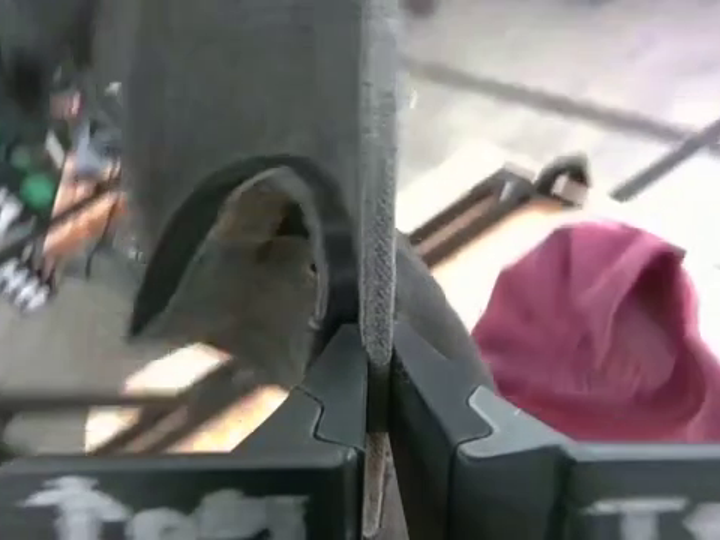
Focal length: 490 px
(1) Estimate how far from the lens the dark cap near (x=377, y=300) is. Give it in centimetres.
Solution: 9 centimetres
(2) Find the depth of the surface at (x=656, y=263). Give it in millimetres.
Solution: 297 millimetres
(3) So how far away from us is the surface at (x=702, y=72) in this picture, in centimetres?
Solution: 217 centimetres
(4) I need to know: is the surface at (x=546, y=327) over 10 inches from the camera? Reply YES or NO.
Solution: YES
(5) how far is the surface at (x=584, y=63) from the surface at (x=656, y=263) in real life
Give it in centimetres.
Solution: 279 centimetres
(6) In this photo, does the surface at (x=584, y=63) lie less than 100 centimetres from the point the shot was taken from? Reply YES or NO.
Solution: NO
